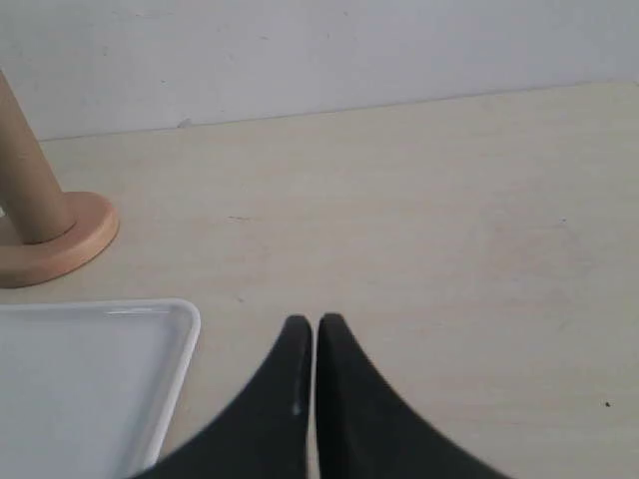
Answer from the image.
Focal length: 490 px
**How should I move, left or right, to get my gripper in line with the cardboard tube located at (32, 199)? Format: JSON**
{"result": "left"}

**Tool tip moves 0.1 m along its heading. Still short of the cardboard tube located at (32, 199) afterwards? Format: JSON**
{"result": true}

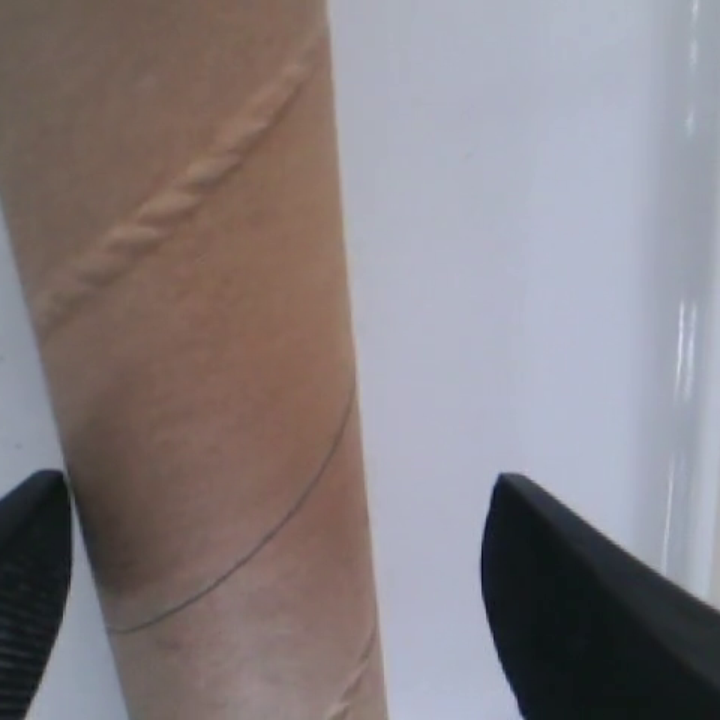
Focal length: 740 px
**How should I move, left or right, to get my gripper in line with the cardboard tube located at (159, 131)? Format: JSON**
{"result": "left"}

